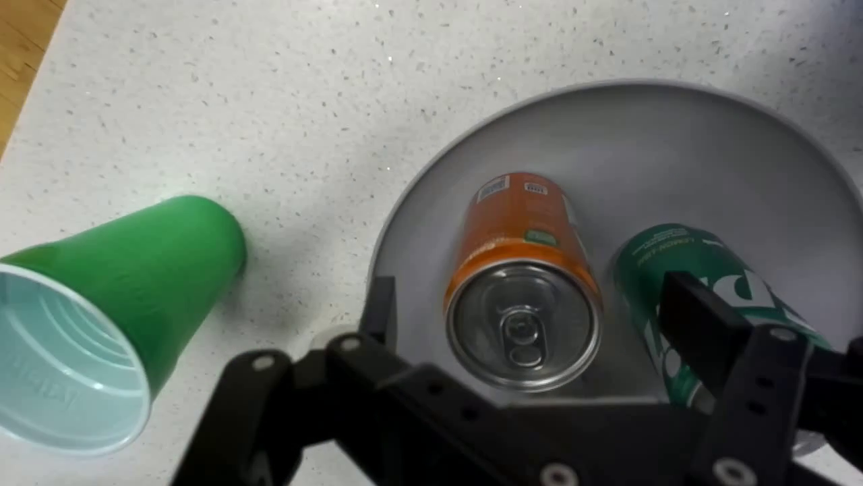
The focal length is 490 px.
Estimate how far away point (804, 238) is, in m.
0.246
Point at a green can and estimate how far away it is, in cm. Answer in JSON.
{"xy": [672, 247], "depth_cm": 23.2}
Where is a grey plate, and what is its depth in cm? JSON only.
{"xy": [663, 152], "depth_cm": 23.9}
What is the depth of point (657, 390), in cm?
29.2
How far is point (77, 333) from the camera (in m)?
0.230
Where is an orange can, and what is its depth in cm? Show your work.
Position in the image: (522, 308)
Endpoints: (450, 284), (595, 280)
Size in the image = √((595 - 450)² + (284 - 280)²) = 145 px
Real size ≈ 4.9 cm
Distance from the camera = focal length · real size / size in the image = 490 · 4.9 / 145 = 16.6 cm
